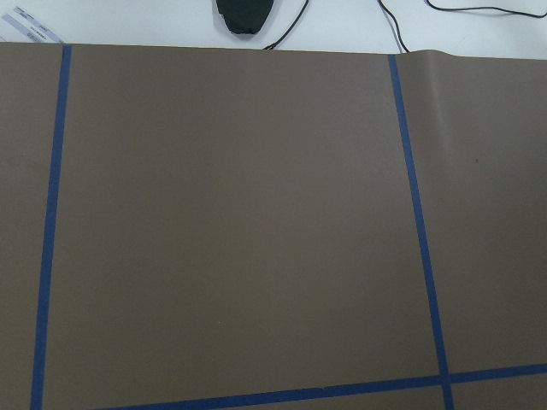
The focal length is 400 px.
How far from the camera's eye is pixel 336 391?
397mm

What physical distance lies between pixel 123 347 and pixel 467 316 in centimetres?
36.1

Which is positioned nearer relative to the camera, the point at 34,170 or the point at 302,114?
the point at 34,170

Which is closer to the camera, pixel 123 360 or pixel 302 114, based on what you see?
pixel 123 360

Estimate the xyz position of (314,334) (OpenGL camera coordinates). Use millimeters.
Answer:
(43, -132, -409)

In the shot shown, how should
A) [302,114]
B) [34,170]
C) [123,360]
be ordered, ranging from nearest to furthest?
[123,360]
[34,170]
[302,114]

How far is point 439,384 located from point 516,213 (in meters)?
0.22

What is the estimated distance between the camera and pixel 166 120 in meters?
0.45

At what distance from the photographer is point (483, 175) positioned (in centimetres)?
48.3

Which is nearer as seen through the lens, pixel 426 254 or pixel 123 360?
pixel 123 360

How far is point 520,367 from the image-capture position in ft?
1.41

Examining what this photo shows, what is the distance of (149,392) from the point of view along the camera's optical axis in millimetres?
375

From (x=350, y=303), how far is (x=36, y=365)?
311 millimetres

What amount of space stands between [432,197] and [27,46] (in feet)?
1.63

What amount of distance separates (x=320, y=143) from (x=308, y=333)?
21.4cm

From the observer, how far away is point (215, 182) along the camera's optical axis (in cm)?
43.5

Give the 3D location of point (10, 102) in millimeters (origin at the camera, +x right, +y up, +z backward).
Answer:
(-284, 112, -427)

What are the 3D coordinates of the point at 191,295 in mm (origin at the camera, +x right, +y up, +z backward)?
(-83, -90, -402)

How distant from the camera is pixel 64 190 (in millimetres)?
411

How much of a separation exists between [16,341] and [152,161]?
0.22 meters

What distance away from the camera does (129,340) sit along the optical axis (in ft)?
1.26

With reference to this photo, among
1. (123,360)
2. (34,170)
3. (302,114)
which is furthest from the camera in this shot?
(302,114)

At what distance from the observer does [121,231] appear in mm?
408
